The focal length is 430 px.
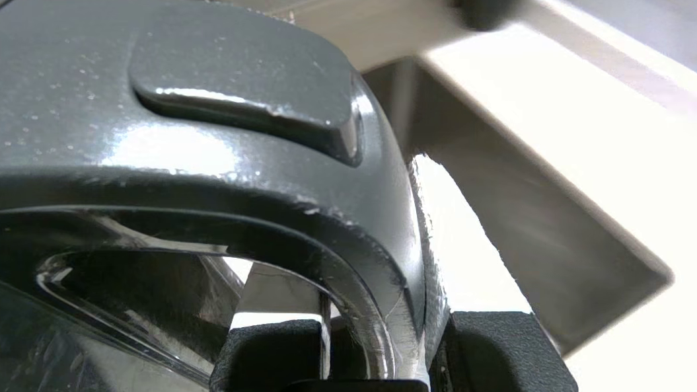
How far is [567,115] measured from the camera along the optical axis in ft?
1.696

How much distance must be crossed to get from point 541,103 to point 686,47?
5.64 inches

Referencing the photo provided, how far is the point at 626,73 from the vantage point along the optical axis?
470mm

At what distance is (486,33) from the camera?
55.5cm

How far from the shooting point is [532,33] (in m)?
0.539

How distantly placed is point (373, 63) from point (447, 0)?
13.5cm

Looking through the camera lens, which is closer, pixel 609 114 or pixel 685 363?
pixel 685 363

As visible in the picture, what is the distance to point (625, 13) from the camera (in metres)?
0.442

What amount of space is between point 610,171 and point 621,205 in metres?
0.048

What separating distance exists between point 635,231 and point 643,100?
0.148 metres

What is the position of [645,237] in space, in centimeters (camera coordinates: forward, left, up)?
(41.7, -28.2, -4.0)

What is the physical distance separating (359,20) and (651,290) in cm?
43.5

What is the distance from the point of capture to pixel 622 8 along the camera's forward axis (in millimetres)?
443

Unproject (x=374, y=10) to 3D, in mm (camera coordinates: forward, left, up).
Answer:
(555, -33, 240)

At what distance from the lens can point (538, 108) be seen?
52.2 centimetres

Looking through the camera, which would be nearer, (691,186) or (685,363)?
(685,363)

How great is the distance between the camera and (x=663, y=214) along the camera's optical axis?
431mm

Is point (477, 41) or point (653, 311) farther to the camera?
point (477, 41)

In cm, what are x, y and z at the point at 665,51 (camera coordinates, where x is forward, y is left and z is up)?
(42.9, -30.9, 14.2)

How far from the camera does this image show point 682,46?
41.6 cm

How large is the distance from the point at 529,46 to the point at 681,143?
19.9 centimetres
